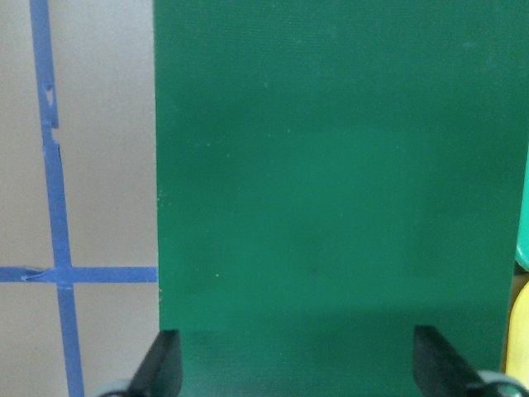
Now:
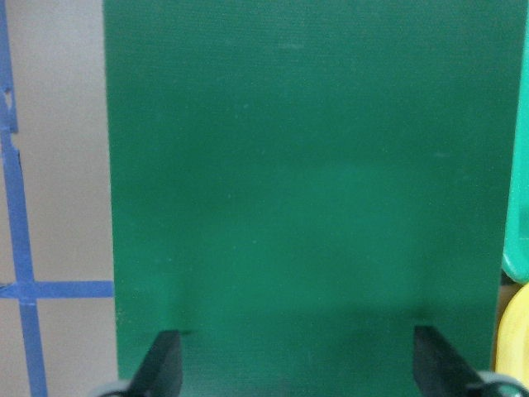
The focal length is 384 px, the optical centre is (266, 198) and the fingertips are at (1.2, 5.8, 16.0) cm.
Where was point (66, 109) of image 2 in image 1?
[104, 106]
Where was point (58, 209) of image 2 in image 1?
[94, 199]
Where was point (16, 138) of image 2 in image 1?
[57, 132]
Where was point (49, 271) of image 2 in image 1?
[85, 258]
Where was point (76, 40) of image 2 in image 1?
[114, 40]
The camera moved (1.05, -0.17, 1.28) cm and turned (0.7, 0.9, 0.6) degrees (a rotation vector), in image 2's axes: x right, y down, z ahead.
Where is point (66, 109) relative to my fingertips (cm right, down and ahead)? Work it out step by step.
In image 1: (104, 106)
Lens distortion: small
With the camera's turn undone = (104, 106) rotated by (-0.7, -0.9, -0.6) degrees = (96, 112)
Shift in x = 96 - 66 = 30 px
Pixels from centre = 96 - 266 = -170 px
Depth = (focal length · move right - pixels from centre · move ahead) / shift = (384 · 1.05 - (-170) · 1.28) / 30 = (403.2 - (-217.6)) / 30 = 620.8 / 30 = 20.7 cm
Right of the camera = (x - centre x) · depth / focal length = (66 - 266) · 20.7 / 384 = -10.8 cm
Down from the camera = (y - centre y) · depth / focal length = (109 - 198) · 20.7 / 384 = -4.8 cm
Offset = (right, down, depth) - fingertips = (-10.8, -4.8, 20.7) - (1.2, 5.8, 16.0) = (-12.0, -10.6, 4.7) cm
Between the fingers? no
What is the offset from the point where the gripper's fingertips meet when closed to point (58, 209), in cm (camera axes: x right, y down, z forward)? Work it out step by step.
In image 1: (94, 199)
Lens distortion: small
With the camera's turn undone = (94, 199) rotated by (-0.7, -0.9, -0.6) degrees = (87, 206)
Shift in x = 87 - 58 = 29 px
Pixels from centre = 87 - 266 = -179 px
Depth = (focal length · move right - pixels from centre · move ahead) / shift = (384 · 1.05 - (-179) · 1.28) / 29 = (403.2 - (-229.12)) / 29 = 632.32 / 29 = 21.8 cm
Right of the camera = (x - centre x) · depth / focal length = (58 - 266) · 21.8 / 384 = -11.8 cm
Down from the camera = (y - centre y) · depth / focal length = (209 - 198) · 21.8 / 384 = 0.6 cm
Offset = (right, down, depth) - fingertips = (-11.8, 0.6, 21.8) - (1.2, 5.8, 16.0) = (-13.0, -5.2, 5.8) cm
Between the fingers? no
